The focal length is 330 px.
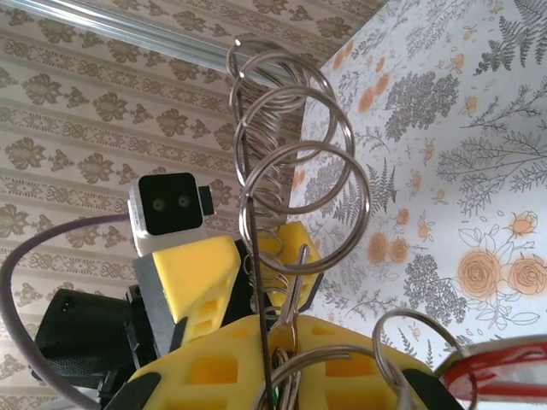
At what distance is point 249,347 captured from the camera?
0.238 feet

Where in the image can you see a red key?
[504, 368]

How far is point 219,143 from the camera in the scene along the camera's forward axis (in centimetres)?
81.4

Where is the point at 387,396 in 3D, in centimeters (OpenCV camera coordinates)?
(2.0, 3.4, 5.9)

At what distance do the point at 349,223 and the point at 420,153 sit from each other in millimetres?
155

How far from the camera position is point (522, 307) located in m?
0.242

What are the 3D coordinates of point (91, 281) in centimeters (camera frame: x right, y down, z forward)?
(-39.4, 16.4, 70.8)

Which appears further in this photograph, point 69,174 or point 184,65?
point 184,65

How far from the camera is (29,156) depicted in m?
0.687

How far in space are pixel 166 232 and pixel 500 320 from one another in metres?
0.260

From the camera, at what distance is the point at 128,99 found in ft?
2.478

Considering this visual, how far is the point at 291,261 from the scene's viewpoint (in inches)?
7.06

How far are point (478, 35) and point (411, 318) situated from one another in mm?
295

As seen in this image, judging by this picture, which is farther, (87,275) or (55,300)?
(87,275)

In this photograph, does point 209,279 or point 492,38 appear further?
point 492,38

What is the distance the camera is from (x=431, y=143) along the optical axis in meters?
0.367

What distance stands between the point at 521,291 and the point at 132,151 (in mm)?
740

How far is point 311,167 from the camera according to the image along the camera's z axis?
684 millimetres
